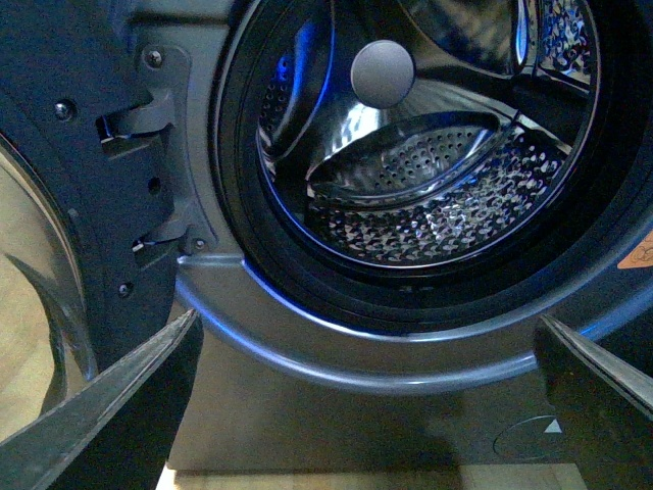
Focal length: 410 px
<question>camera to the spot at (189, 279) distance pls</question>
<answer>Around 38.0cm.</answer>
<question>camera to the spot at (332, 141) distance pls</question>
<answer>Around 77.8cm.</answer>
<question>camera to the spot at (492, 264) distance pls</question>
<answer>Around 47.4cm.</answer>
<question>camera to the spot at (443, 334) distance pls</question>
<answer>Around 44.8cm.</answer>
<question>camera to the spot at (89, 347) distance pls</question>
<answer>Around 19.9cm.</answer>
